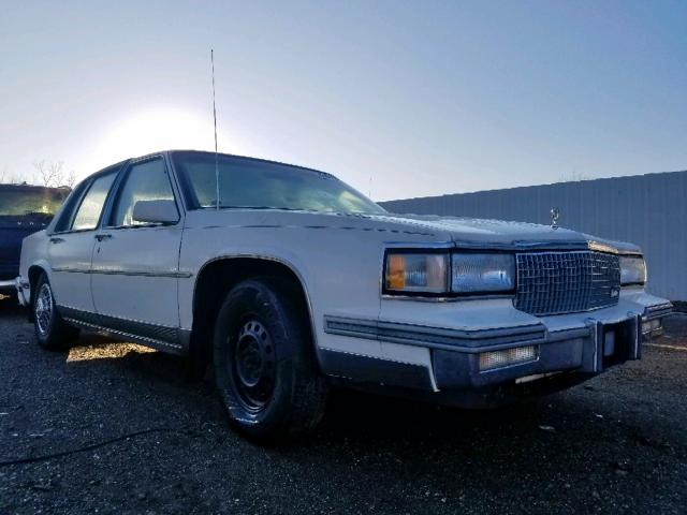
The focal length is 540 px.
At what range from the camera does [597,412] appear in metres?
3.28

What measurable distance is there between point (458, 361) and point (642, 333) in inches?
55.3

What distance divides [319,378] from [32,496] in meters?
1.25

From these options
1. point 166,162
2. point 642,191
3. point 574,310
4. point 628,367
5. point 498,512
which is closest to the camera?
point 498,512

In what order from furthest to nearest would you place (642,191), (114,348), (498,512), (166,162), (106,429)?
(642,191) > (114,348) > (166,162) > (106,429) > (498,512)

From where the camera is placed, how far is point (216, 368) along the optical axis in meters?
2.96

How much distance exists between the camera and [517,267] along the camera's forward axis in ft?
7.40

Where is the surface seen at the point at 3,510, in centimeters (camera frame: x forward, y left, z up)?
(204, 129, -96)

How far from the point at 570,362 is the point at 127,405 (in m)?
2.61

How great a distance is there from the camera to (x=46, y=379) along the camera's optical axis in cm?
405

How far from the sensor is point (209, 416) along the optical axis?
3.15 m

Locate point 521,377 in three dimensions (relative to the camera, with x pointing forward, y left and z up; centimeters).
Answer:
(209, -69, -46)

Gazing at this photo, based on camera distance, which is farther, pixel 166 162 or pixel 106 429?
pixel 166 162

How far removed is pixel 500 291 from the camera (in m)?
2.20

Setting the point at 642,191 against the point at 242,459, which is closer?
the point at 242,459

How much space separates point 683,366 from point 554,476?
2.91 m

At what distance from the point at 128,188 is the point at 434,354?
3088 millimetres

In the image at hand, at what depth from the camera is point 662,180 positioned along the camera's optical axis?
10.0 meters

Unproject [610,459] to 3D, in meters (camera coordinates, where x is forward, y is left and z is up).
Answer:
(2.56, -1.27, -0.96)

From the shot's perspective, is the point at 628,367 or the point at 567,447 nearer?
the point at 567,447

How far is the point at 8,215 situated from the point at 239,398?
7.19m

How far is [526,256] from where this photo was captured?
2.31 meters

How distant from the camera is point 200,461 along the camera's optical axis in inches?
99.0
